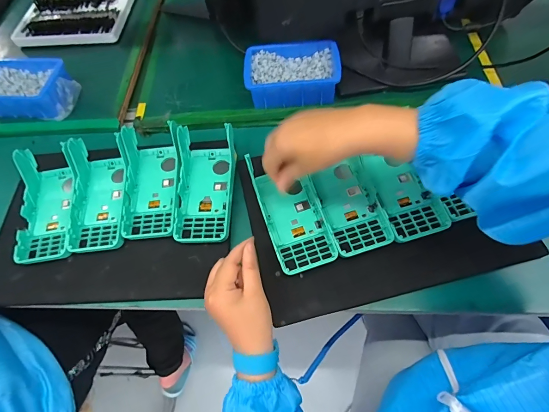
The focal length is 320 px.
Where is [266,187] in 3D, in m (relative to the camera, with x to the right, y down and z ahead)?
(-0.011, -0.026, 0.461)

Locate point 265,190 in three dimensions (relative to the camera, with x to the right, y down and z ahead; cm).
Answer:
(-1.3, -2.2, 46.0)

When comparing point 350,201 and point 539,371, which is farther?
point 350,201

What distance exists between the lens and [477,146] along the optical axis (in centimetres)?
26.3

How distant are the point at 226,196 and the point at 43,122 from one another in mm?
382

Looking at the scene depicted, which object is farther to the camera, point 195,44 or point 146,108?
point 195,44

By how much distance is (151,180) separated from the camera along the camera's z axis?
19.24 inches

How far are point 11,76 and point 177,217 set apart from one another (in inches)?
17.38

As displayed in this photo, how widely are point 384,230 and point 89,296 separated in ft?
1.313

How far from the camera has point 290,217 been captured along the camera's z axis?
1.443ft

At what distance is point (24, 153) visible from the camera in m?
0.484

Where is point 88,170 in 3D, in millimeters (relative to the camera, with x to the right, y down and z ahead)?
(-290, -56, 500)

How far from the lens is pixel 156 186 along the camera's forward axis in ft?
1.587

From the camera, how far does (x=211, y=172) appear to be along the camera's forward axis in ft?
1.595

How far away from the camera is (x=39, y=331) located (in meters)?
0.529

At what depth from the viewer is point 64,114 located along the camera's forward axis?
0.570 meters

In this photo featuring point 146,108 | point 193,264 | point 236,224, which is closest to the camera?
point 193,264

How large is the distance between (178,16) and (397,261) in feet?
2.126

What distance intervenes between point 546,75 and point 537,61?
28 mm

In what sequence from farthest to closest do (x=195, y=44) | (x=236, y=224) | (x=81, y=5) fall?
1. (x=81, y=5)
2. (x=195, y=44)
3. (x=236, y=224)

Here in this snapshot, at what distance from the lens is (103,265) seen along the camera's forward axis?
442mm

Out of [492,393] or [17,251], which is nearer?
[492,393]

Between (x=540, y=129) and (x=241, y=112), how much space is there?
39.5 cm
